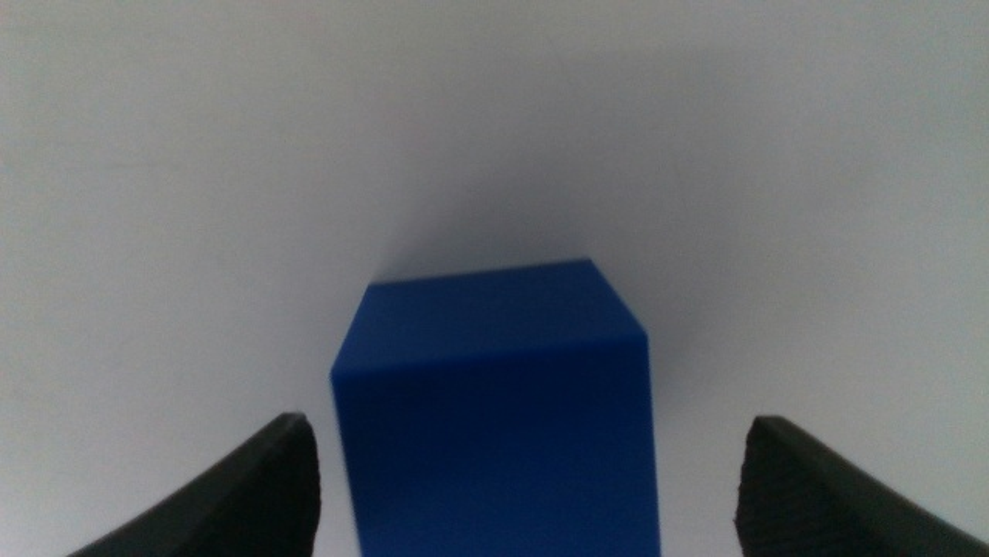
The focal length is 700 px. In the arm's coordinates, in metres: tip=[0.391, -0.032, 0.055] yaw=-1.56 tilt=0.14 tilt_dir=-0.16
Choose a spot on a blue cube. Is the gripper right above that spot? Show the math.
Blue cube: at (495, 410)
Spot straight below the gripper: (532, 454)
Offset right in the image ~ -0.006 m
Offset up in the image ~ 0.008 m
Image right, in the arm's axes = (cos(yaw), sin(yaw)) = (cos(-1.56), sin(-1.56)) = (0.011, -1.000)
Image up, in the arm's axes = (-sin(yaw), cos(yaw)) = (1.000, 0.011)
Move = offset right * image right + offset up * image up = -0.006 * (0.011, -1.000) + 0.008 * (1.000, 0.011) = (0.008, 0.006) m
New position = tip + move = (0.391, -0.032) + (0.008, 0.006) = (0.399, -0.026) m
Distance to move = sqrt(0.008**2 + 0.006**2) = 0.010 m
Lined up (within 0.02 m)? 0.010 < 0.02, so yes
